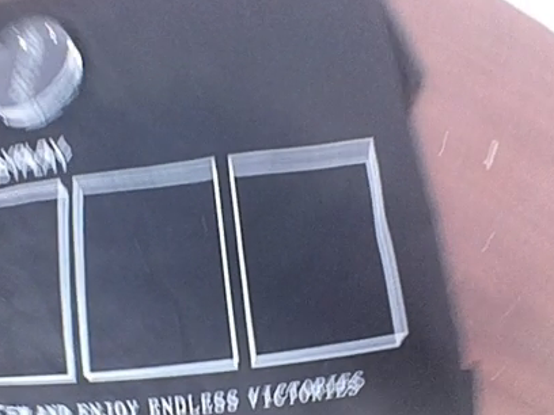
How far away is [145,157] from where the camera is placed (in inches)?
8.76

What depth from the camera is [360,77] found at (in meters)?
0.24

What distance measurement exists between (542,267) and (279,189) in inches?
6.22

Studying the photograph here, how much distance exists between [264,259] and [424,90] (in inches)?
5.61

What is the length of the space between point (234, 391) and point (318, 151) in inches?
4.79

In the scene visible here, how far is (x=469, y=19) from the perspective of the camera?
28.9 centimetres

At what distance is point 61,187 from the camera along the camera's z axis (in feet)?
0.70

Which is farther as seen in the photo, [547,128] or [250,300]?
[547,128]

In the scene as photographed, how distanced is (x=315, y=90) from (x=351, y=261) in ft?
0.30

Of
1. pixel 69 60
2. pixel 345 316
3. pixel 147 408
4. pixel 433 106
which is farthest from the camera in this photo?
pixel 433 106

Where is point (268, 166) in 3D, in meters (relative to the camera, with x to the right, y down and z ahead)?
(-0.004, -0.020, 0.225)

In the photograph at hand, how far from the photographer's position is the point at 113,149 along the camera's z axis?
8.76 inches

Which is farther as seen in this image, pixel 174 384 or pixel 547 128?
pixel 547 128

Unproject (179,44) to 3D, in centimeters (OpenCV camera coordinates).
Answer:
(-5.3, -9.2, 24.3)

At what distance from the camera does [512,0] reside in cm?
30.6

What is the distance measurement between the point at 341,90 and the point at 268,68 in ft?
0.13

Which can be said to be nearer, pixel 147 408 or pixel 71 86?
pixel 147 408

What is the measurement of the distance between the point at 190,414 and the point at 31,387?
0.08 meters

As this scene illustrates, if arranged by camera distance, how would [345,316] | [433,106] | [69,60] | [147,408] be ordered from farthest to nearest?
[433,106] → [69,60] → [345,316] → [147,408]

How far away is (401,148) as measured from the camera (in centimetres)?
23.2

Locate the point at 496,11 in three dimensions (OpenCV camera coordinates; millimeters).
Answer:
(163, -147, 297)

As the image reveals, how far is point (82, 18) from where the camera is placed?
9.67 inches

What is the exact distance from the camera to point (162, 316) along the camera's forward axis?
0.20m
